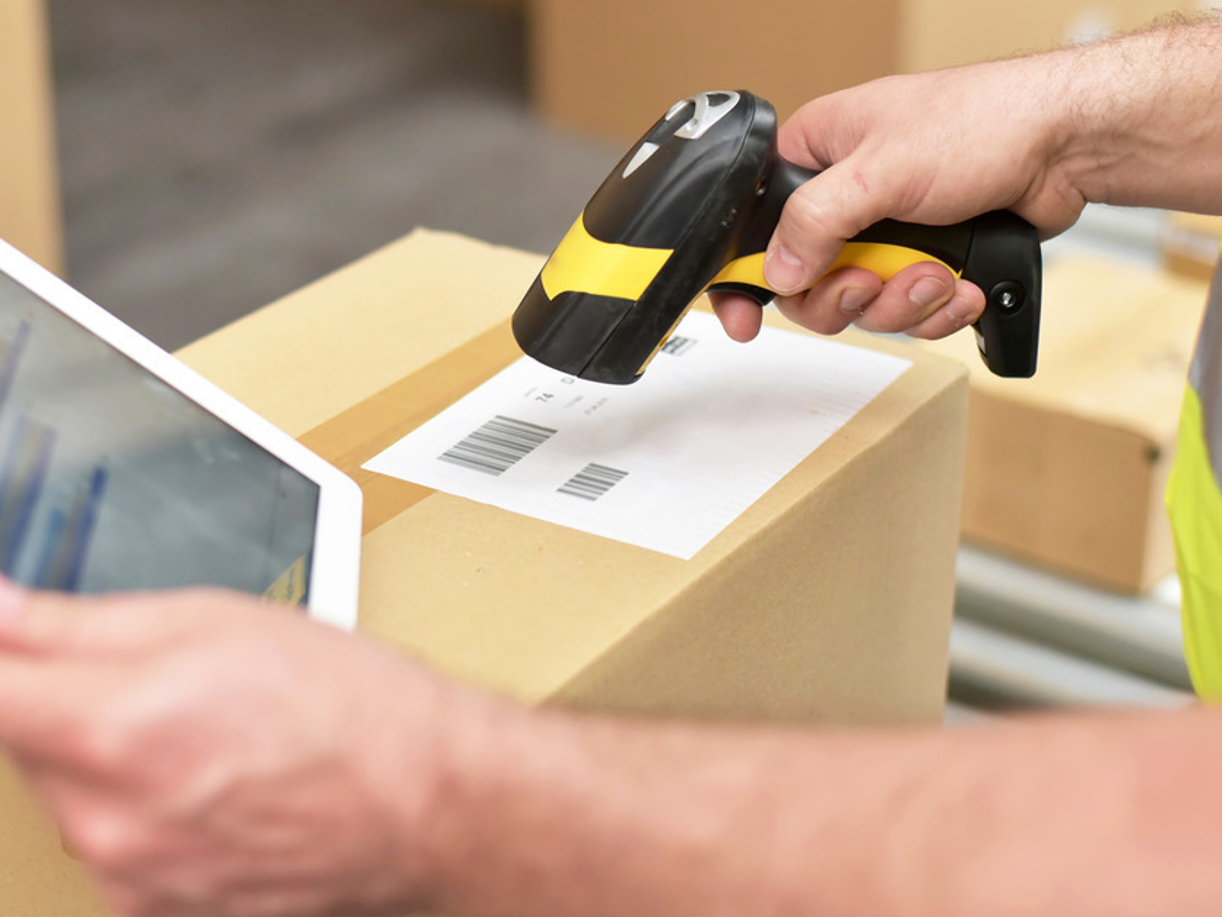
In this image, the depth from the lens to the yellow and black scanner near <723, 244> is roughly 855 millimeters.
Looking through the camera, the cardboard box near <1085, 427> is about 1282 millimeters away.
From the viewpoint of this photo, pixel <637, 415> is 880 millimeters away.
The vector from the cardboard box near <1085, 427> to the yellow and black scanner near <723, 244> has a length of 486 millimeters.
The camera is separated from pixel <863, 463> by 853 millimeters.
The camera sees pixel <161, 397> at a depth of 764 millimeters.
